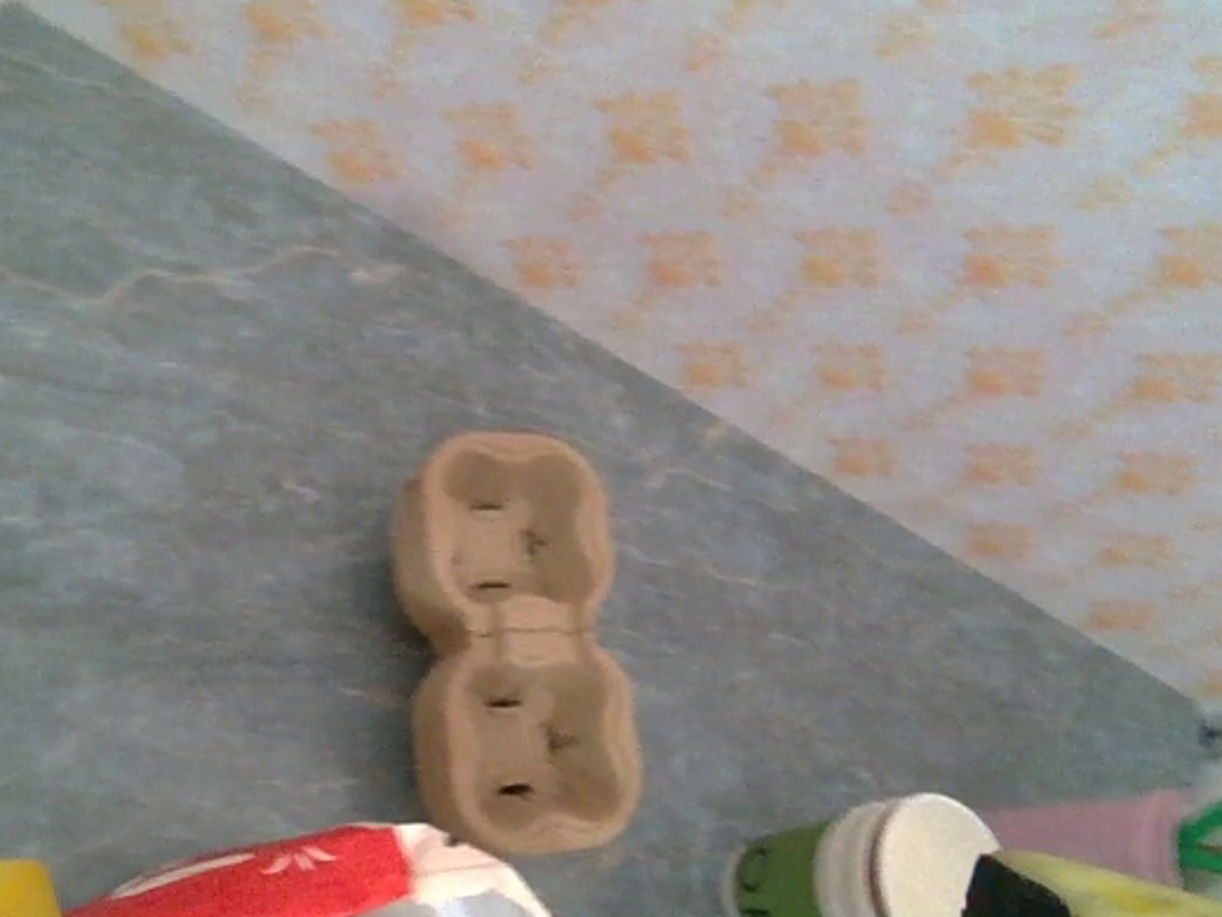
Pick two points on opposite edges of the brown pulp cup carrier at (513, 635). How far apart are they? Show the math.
Actual size ≈ 21.2 cm
Opposite edges: (490, 433), (538, 851)
Size in the image = √((538 − 490)² + (851 − 433)²) = 421 px
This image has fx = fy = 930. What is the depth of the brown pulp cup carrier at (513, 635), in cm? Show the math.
Distance from the camera = focal length × actual size ÷ size in the image = 930 × 21.2 ÷ 421 = 46.8 cm
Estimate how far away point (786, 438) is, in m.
0.71
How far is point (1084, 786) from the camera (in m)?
0.74
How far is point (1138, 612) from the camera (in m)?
0.77
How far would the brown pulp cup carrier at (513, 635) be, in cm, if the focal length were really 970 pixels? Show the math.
Distance from the camera = focal length × actual size ÷ size in the image = 970 × 21.2 ÷ 421 = 48.8 cm
